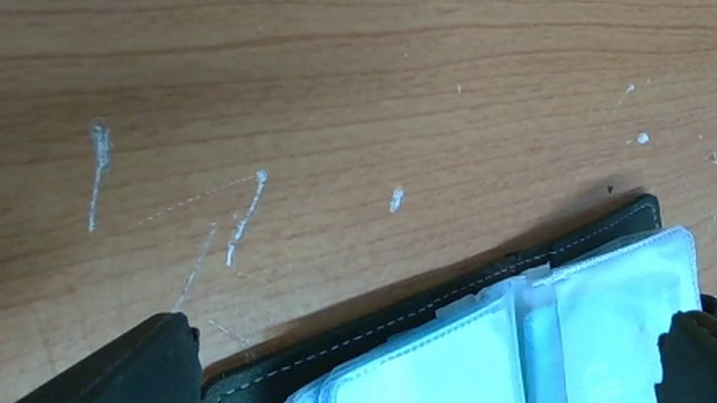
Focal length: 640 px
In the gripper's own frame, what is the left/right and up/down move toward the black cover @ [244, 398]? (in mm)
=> It's 37 mm to the left and 33 mm down.
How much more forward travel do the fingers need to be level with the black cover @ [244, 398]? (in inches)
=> Approx. 0.8 in.
